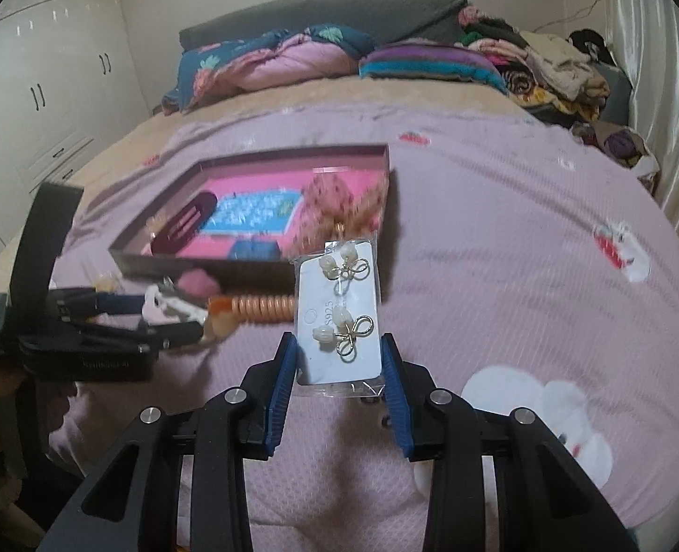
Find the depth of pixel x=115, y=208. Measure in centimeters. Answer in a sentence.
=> Looking through the camera, pixel x=115, y=208 is about 40.6 cm away.
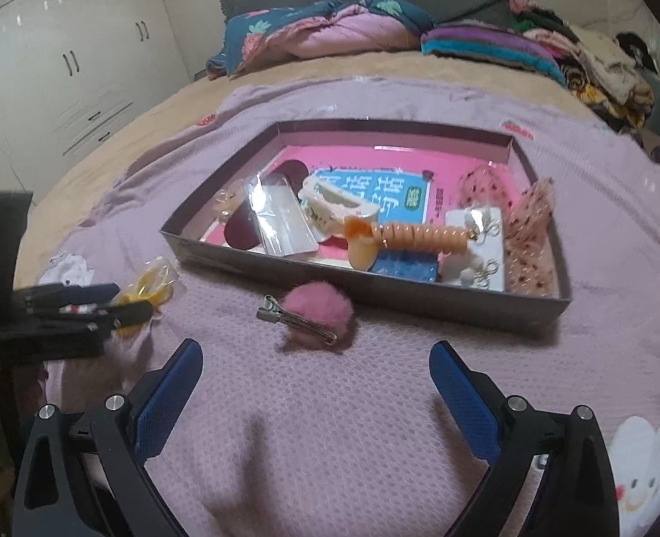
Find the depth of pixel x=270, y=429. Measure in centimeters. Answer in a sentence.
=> Looking through the camera, pixel x=270, y=429 is about 13.6 cm away.
